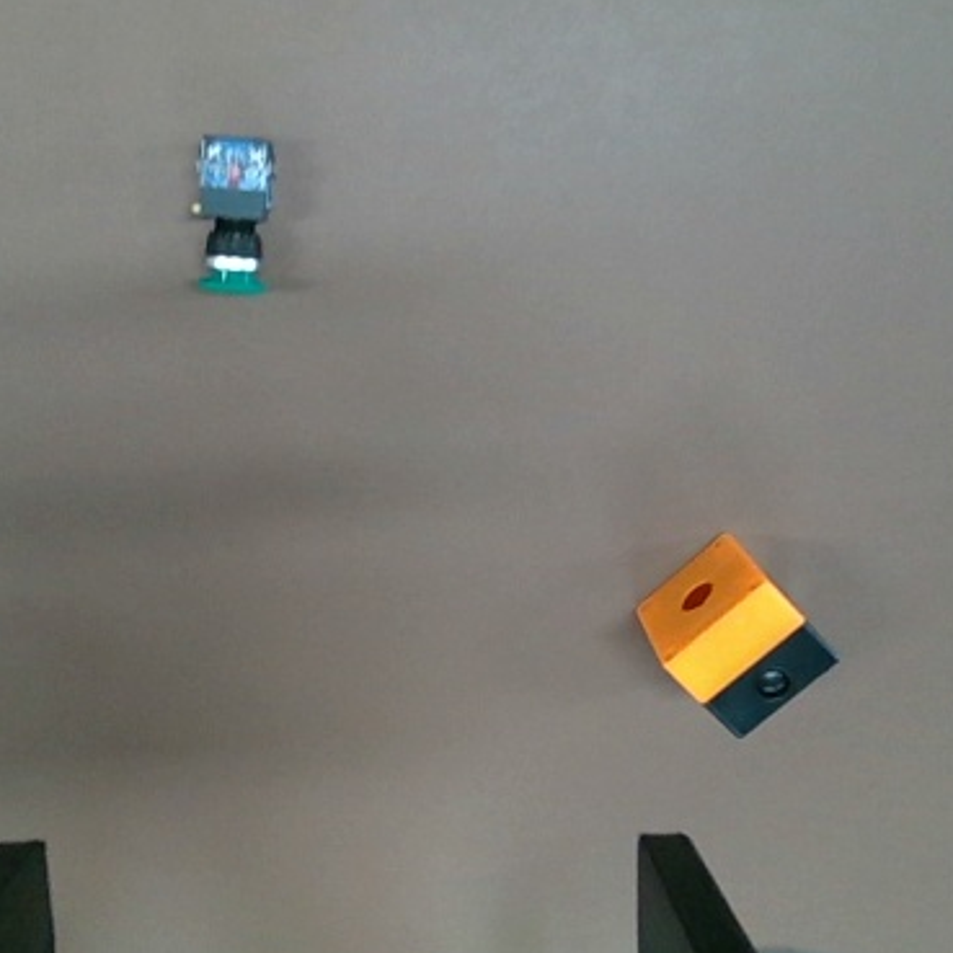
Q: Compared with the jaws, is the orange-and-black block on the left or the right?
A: From what I can see, right.
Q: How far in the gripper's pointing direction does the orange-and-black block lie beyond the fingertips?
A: Looks like 14 inches.
